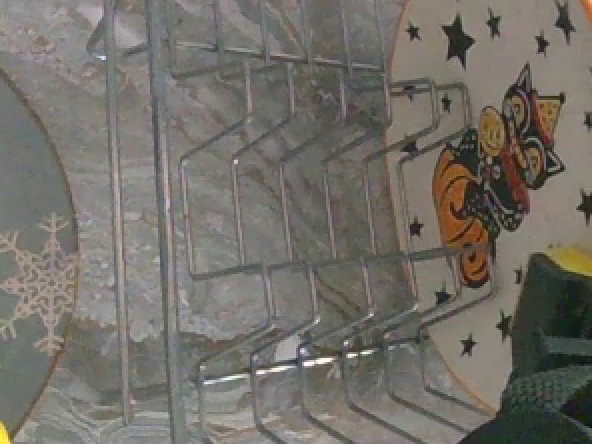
- Looking at this photo, what's the depth of pixel [463, 103] (inches)?
- 14.6 inches
- How far is pixel [311, 351] from me, looking through this camera (inches)?
- 16.0 inches
- how much deeper in the frame is pixel [211, 179] than pixel [527, 49]
Use inches.
- 3.3 inches
- What is the direct line distance between pixel [463, 103] and pixel [15, 111] (inches)?
- 7.8 inches
- I'm trying to figure out if pixel [229, 149] or pixel [15, 111] is closer to the camera. Which?
- Pixel [15, 111]
- What's the length of the vector from pixel [229, 149] to pixel [527, 49] (inches)?
- 6.3 inches
- What depth does the camera see pixel [121, 111] at (inches)?
- 14.7 inches
- how far away is pixel [121, 111] from pixel [211, 179]
Use inches.
- 2.1 inches
